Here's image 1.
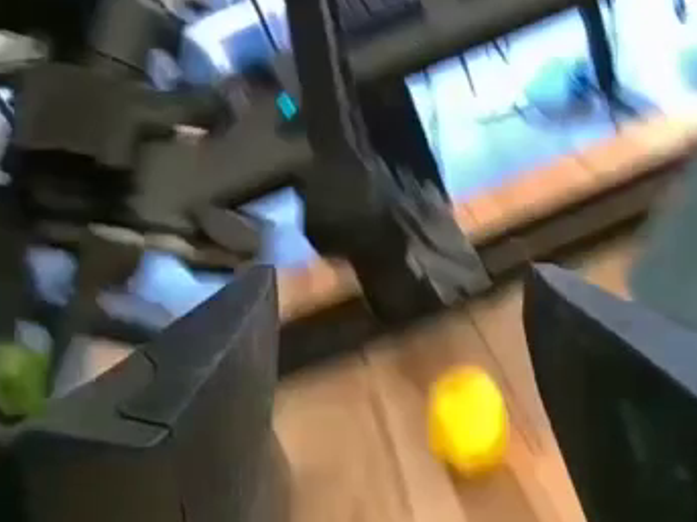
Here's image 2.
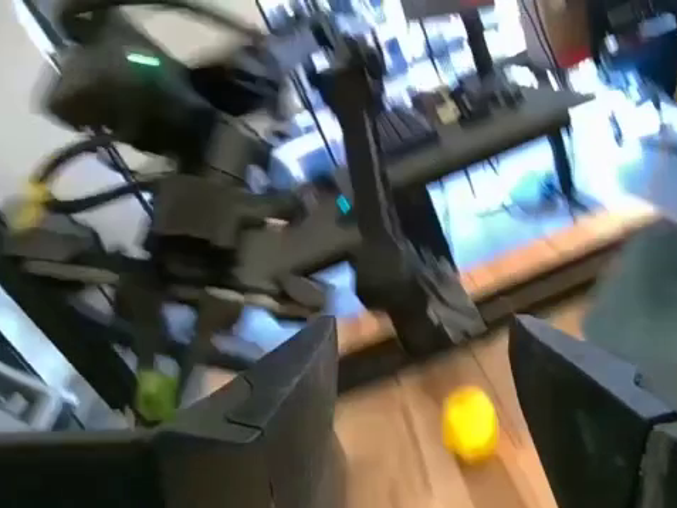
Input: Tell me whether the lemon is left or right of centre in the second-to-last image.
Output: Right
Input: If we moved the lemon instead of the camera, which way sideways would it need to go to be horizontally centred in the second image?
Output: Left
